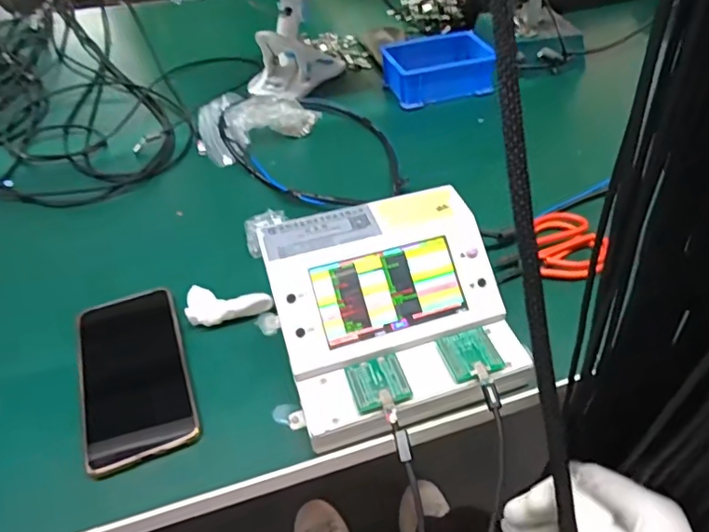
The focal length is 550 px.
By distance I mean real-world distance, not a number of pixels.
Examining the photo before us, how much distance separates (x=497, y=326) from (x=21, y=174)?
0.570 meters

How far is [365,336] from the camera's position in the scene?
0.409 meters

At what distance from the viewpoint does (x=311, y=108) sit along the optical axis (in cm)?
72.7

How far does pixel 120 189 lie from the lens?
2.097ft

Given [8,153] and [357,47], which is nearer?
[8,153]

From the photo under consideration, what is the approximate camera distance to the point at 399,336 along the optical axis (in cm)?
41.2

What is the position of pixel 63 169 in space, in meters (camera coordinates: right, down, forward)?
(-0.333, -0.113, 0.673)

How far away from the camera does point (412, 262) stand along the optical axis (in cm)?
42.6

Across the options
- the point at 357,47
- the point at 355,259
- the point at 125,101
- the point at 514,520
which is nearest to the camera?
the point at 514,520

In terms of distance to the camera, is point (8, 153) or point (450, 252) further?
point (8, 153)

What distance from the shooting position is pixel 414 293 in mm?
421

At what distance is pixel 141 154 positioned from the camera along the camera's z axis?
0.689m

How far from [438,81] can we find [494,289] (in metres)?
0.400

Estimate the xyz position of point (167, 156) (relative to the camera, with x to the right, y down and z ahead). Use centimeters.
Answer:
(-22.1, -13.2, 68.2)

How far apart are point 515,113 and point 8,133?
0.640 meters

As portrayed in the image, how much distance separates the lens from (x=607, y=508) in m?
0.315

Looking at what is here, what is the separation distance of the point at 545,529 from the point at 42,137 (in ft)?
2.346

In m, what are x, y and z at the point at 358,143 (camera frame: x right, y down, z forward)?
(0.007, -0.160, 0.713)

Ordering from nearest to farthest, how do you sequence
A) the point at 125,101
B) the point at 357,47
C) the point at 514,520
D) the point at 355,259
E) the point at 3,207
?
the point at 514,520
the point at 355,259
the point at 3,207
the point at 125,101
the point at 357,47

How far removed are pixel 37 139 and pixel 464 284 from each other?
0.580 meters

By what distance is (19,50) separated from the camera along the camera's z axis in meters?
0.909
